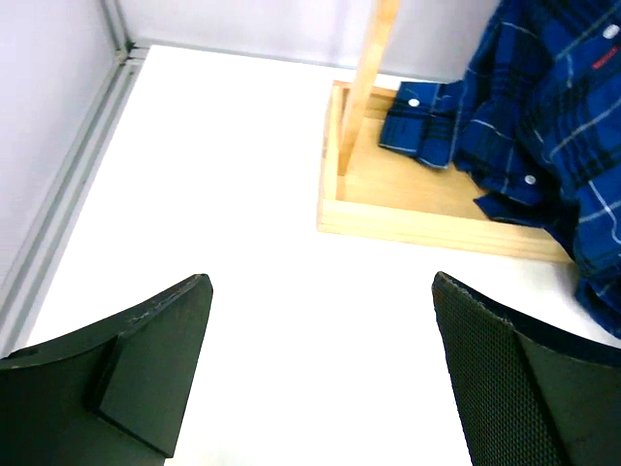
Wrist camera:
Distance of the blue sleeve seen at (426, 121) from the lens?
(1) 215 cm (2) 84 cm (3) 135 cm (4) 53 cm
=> (4) 53 cm
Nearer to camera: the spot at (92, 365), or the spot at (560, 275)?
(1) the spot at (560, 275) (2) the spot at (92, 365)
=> (2) the spot at (92, 365)
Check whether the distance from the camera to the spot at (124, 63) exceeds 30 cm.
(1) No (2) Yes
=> (2) Yes
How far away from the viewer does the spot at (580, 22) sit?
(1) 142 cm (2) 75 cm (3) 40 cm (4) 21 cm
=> (3) 40 cm
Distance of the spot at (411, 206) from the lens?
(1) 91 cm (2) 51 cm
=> (2) 51 cm
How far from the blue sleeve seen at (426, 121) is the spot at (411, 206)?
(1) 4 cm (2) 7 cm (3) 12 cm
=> (3) 12 cm
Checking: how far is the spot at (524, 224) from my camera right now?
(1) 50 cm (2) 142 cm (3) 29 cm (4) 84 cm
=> (1) 50 cm
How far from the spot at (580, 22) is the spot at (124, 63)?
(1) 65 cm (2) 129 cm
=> (1) 65 cm
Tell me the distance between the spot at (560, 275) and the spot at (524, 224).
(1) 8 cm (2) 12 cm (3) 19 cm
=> (1) 8 cm
